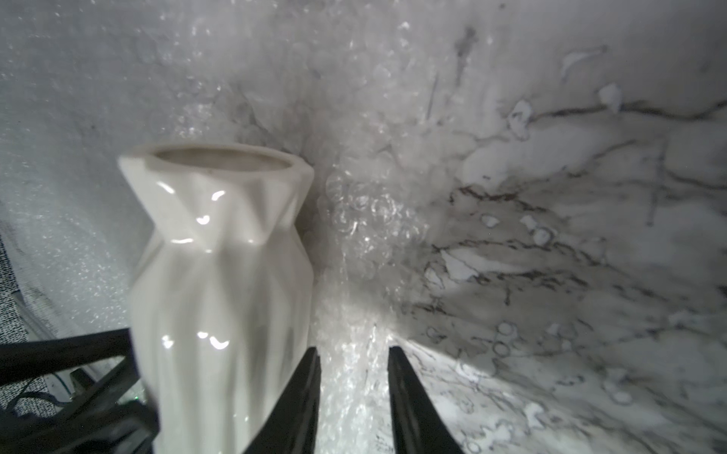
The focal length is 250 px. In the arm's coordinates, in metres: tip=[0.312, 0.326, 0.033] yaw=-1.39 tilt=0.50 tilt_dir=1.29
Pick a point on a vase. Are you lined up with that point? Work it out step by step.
Vase: at (223, 286)
Where the gripper would land: (377, 331)
Offset right in the picture ≈ -0.028 m
Offset up in the picture ≈ 0.039 m
Picture right, in the arm's axes = (cos(yaw), sin(yaw)) = (cos(-1.39), sin(-1.39)) = (0.180, -0.984)
Picture up, in the arm's axes = (-sin(yaw), cos(yaw)) = (0.984, 0.180)
Move = offset right · picture right + offset up · picture up = -0.028 · (0.180, -0.984) + 0.039 · (0.984, 0.180) = (0.033, 0.035) m
New position = tip + move = (0.312, 0.326) + (0.033, 0.035) = (0.345, 0.361) m
Length of the move = √(0.033² + 0.035²) = 0.048 m
Lined up (within 0.02 m)? 0.048 ≥ 0.02, so no
